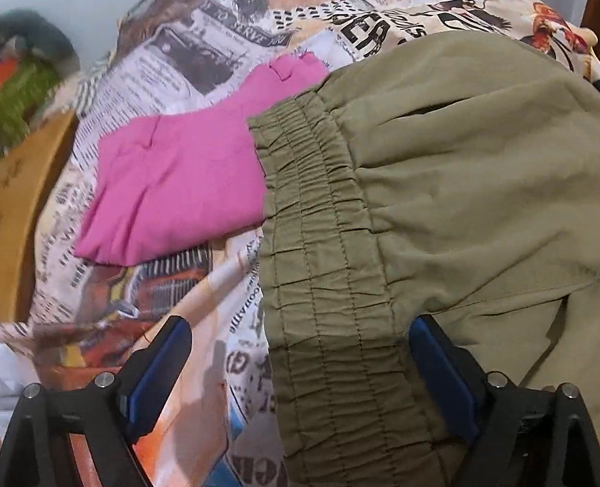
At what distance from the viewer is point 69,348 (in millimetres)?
153

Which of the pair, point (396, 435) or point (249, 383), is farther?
point (249, 383)

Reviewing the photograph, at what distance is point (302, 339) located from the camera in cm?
10.9

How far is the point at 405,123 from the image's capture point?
0.412ft

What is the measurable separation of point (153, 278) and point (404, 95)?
0.671ft

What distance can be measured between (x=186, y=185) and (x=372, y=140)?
14.3cm

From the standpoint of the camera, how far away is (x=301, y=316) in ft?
0.37

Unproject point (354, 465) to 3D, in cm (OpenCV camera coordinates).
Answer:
(1.9, 7.6, 7.8)

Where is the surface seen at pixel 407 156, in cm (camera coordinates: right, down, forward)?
(5.0, -4.1, 12.6)

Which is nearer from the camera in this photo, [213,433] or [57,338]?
[213,433]

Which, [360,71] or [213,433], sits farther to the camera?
[360,71]

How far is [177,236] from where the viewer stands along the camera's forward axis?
7.66 inches

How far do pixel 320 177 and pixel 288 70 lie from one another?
0.15m

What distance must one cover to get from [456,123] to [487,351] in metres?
0.10

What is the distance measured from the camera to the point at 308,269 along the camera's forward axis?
0.401 feet

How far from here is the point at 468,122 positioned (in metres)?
0.11

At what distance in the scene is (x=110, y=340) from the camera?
15.8 centimetres

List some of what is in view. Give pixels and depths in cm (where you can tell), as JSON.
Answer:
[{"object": "folded pink garment", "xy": [174, 181], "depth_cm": 21.3}, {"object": "green basket", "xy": [12, 110]}, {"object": "wooden board", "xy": [8, 220]}]
